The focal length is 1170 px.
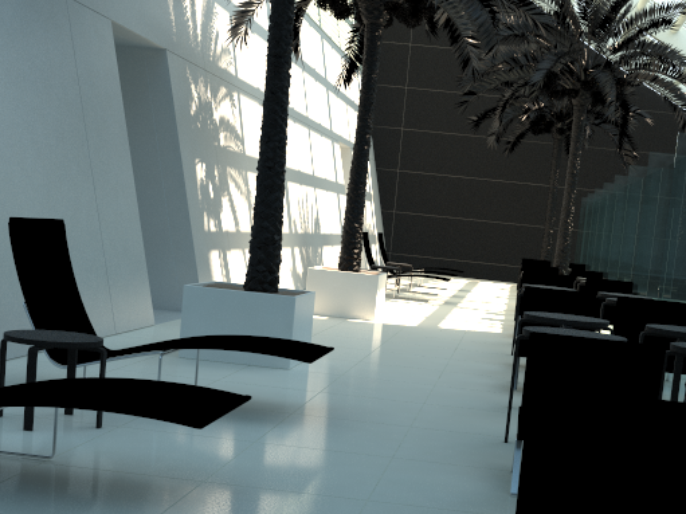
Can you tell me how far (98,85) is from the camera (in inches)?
487

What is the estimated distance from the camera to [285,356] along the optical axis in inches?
295

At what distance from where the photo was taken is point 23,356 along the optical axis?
9.68 m

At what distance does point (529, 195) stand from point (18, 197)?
2620 centimetres

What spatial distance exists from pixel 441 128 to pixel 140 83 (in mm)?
20985

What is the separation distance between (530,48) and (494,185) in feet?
38.8

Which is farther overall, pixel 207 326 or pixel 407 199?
pixel 407 199

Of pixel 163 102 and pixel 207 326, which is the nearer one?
pixel 207 326

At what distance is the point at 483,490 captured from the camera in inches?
241

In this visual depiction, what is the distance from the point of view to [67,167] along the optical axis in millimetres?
11199

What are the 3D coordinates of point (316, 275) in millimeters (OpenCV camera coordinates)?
(-365, 275, 16432)

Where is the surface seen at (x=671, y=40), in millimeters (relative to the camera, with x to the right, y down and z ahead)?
(7794, -5103, 27792)

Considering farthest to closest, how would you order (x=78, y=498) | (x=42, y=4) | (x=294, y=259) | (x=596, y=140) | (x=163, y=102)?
(x=596, y=140) → (x=294, y=259) → (x=163, y=102) → (x=42, y=4) → (x=78, y=498)

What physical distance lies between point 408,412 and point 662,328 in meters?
2.13

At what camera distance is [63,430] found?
6.79m

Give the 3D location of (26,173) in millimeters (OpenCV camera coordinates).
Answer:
(-2653, -679, 10249)

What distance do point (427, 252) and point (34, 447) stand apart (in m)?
29.4

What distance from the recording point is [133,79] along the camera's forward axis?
15.0 metres

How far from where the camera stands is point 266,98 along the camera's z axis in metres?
10.9

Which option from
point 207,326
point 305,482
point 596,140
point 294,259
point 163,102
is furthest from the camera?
point 596,140

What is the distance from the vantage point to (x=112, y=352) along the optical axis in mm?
8426

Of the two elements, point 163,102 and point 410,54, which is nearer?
point 163,102

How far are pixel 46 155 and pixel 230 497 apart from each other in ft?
19.6
